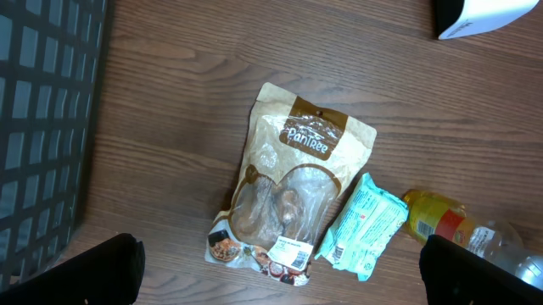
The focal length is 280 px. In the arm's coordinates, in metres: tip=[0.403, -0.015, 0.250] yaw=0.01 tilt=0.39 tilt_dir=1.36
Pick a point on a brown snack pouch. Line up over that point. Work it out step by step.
Brown snack pouch: at (310, 143)
Spot straight below the gripper: (254, 167)
Offset right in the picture ≈ 0.066 m
Offset up in the picture ≈ 0.027 m
Picture right, in the arm's axes = (cos(yaw), sin(yaw)) = (cos(0.01), sin(0.01)) = (1.000, 0.010)
Picture up, in the arm's axes = (-sin(yaw), cos(yaw)) = (-0.010, 1.000)
Move = offset right × picture right + offset up × picture up = 0.066 × (1.000, 0.010) + 0.027 × (-0.010, 1.000) = (0.066, 0.028) m
New position = tip + move = (0.403, -0.015) + (0.066, 0.028) = (0.469, 0.013) m
Distance to move = √(0.066² + 0.028²) = 0.072 m
Lined up before moving (within 0.02 m)? 0.072 ≥ 0.02, so no
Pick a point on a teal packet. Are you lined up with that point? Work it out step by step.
Teal packet: at (372, 217)
Spot straight below the gripper: (254, 167)
Offset right in the picture ≈ 0.143 m
Offset up in the picture ≈ -0.061 m
Picture right, in the arm's axes = (cos(yaw), sin(yaw)) = (cos(0.01), sin(0.01)) = (1.000, 0.010)
Picture up, in the arm's axes = (-sin(yaw), cos(yaw)) = (-0.010, 1.000)
Move = offset right × picture right + offset up × picture up = 0.143 × (1.000, 0.010) + (-0.061) × (-0.010, 1.000) = (0.144, -0.060) m
New position = tip + move = (0.403, -0.015) + (0.144, -0.060) = (0.547, -0.075) m
Distance to move = √(0.144² + (-0.060)²) = 0.156 m
Lined up (within 0.02 m)? 0.156 ≥ 0.02, so no
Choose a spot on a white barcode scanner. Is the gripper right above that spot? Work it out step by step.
White barcode scanner: at (468, 17)
Spot straight below the gripper: (254, 167)
Offset right in the picture ≈ 0.227 m
Offset up in the picture ≈ 0.167 m
Picture right, in the arm's axes = (cos(yaw), sin(yaw)) = (cos(0.01), sin(0.01)) = (1.000, 0.010)
Picture up, in the arm's axes = (-sin(yaw), cos(yaw)) = (-0.010, 1.000)
Move = offset right × picture right + offset up × picture up = 0.227 × (1.000, 0.010) + 0.167 × (-0.010, 1.000) = (0.225, 0.169) m
New position = tip + move = (0.403, -0.015) + (0.225, 0.169) = (0.628, 0.154) m
Distance to move = √(0.225² + 0.169²) = 0.281 m
Lined up (within 0.02 m)? 0.281 ≥ 0.02, so no
